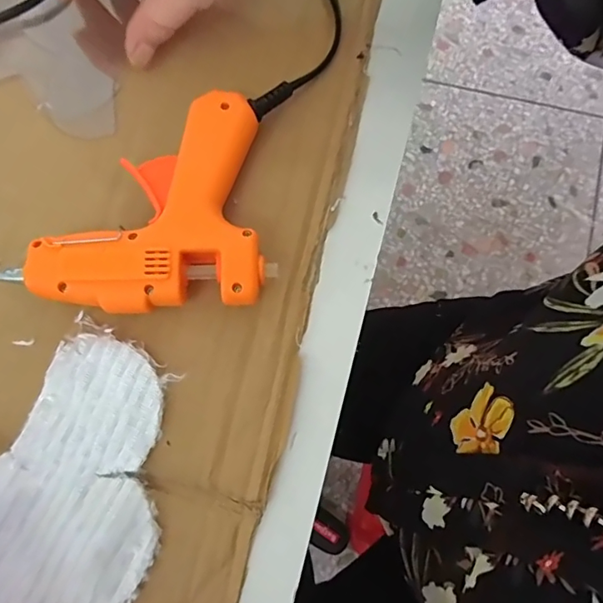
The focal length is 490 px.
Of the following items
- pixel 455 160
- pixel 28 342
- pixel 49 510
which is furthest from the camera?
pixel 455 160

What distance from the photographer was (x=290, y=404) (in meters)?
0.247

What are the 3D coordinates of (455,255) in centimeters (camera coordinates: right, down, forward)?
(34.1, -10.1, 111.6)

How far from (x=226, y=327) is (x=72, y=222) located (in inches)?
4.04

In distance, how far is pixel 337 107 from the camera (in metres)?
0.286

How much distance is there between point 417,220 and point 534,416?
0.957 meters

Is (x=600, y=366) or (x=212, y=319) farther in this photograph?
(x=212, y=319)

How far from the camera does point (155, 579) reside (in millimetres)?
218

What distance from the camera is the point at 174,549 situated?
0.730 feet

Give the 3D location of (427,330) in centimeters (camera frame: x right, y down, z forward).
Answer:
(12.0, 2.8, 47.6)

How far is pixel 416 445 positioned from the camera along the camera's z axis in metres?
0.342

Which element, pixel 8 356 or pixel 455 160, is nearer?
pixel 8 356

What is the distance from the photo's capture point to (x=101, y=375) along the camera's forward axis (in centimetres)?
23.4

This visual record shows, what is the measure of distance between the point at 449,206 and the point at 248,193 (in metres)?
0.974

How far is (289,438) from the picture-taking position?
0.244 metres

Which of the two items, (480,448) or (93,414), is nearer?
(93,414)

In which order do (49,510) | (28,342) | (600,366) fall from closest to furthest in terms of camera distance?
(600,366)
(49,510)
(28,342)

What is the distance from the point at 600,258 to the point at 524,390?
66mm

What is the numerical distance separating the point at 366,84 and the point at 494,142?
103.5 cm

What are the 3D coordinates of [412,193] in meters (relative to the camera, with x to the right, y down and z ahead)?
(0.254, -0.246, 1.158)

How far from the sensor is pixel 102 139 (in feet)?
0.906

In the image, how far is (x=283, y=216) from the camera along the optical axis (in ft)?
0.878

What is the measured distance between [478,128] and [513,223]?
253mm
